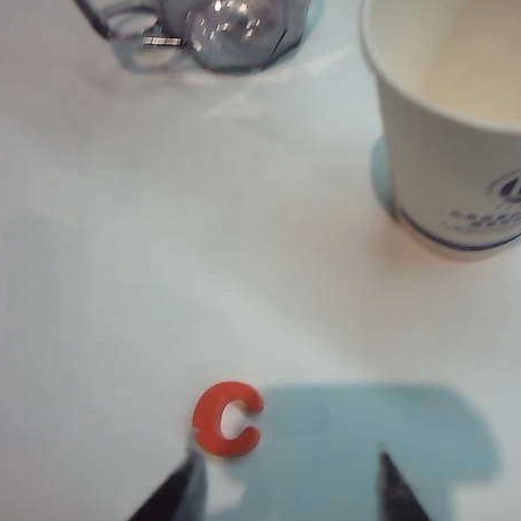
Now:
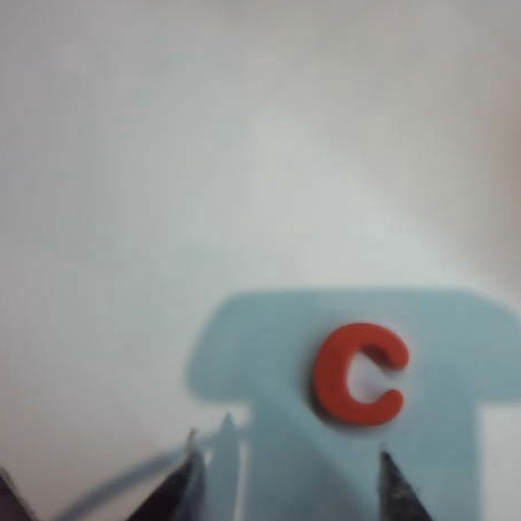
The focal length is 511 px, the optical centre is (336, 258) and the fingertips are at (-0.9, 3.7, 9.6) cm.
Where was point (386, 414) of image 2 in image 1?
[245, 445]
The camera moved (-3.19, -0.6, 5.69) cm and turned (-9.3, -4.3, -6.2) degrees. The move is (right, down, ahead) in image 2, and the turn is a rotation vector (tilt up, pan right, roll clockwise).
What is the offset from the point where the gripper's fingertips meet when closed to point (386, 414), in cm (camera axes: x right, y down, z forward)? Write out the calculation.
In image 1: (245, 445)
Lens distortion: small
Corrected for the turn = (245, 445) rotated by (9.3, 4.3, 6.2) degrees = (273, 346)
Parallax in x = 273 - 386 = -113 px
Pixels from centre = 273 - 336 = -63 px
Depth = (focal length · move right - pixels from centre · move ahead) / parallax = (511 · (-3.19) - (-63) · 5.69) / (-113) = (-1630.09 - (-358.47)) / (-113) = -1271.62 / (-113) = 11.3 cm
Right of the camera = (x - centre x) · depth / focal length = (386 - 336) · 11.3 / 511 = 1.1 cm
Down from the camera = (y - centre y) · depth / focal length = (414 - 258) · 11.3 / 511 = 3.4 cm
Offset = (right, down, depth) - fingertips = (1.1, 3.4, 11.3) - (-0.9, 3.7, 9.6) = (2.0, -0.3, 1.7) cm
Between the fingers? no
